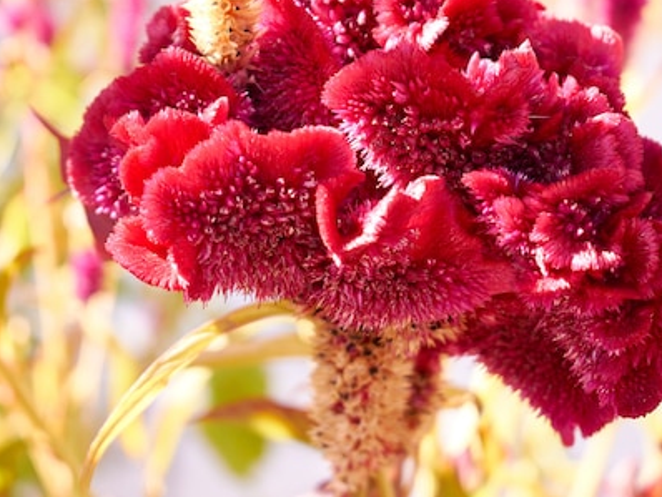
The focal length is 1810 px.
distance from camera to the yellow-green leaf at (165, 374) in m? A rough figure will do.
Somewhere near 0.28 metres.
